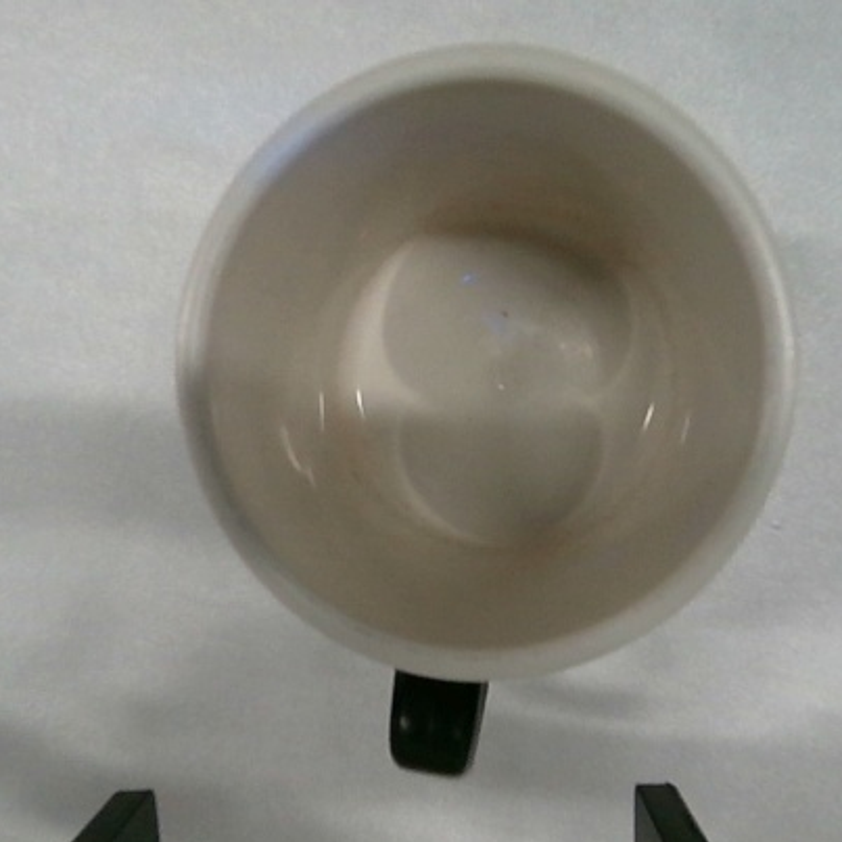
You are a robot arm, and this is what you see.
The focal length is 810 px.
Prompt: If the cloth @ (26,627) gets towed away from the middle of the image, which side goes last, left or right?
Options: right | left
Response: right

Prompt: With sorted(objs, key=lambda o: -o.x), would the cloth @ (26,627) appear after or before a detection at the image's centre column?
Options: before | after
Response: after

